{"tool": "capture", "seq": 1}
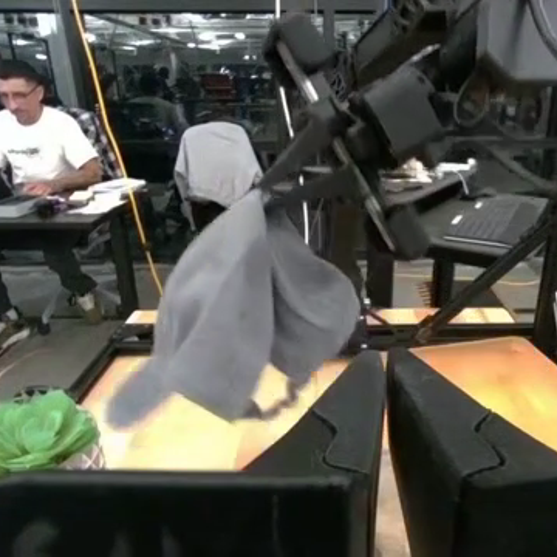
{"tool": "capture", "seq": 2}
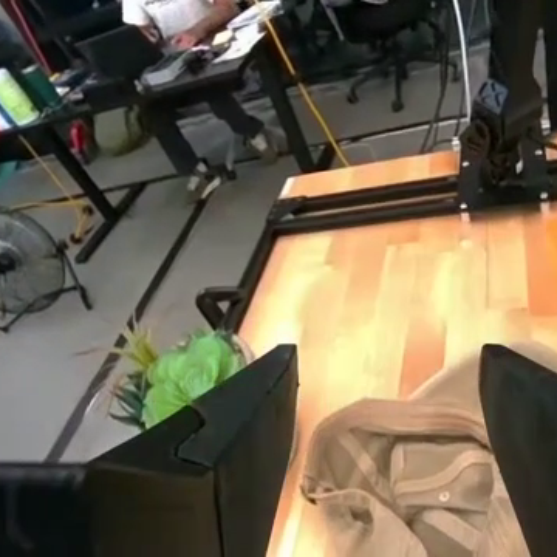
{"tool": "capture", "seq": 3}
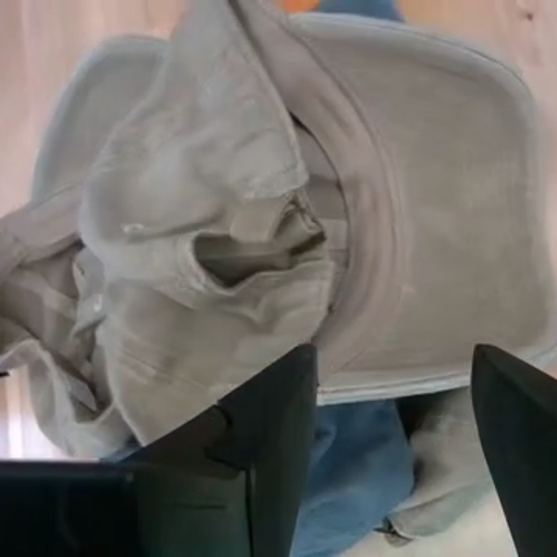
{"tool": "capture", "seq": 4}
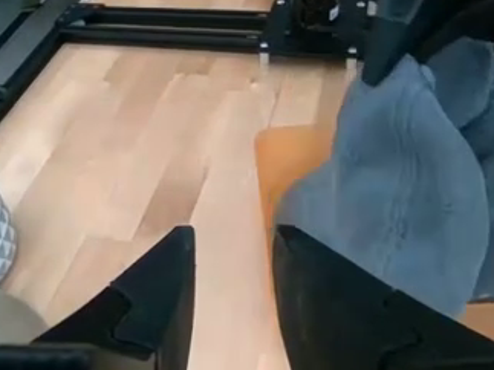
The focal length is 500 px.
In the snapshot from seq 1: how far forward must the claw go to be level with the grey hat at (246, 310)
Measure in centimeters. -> 21.2 centimetres
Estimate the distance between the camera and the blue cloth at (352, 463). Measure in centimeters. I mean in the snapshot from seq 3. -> 23.3 centimetres
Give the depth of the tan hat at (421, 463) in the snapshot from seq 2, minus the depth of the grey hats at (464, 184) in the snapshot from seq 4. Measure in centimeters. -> 17.1 centimetres
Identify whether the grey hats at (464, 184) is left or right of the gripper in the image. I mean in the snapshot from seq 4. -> right
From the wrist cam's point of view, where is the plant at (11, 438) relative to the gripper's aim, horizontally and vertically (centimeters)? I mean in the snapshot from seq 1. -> left by 28.5 centimetres / down by 20.7 centimetres
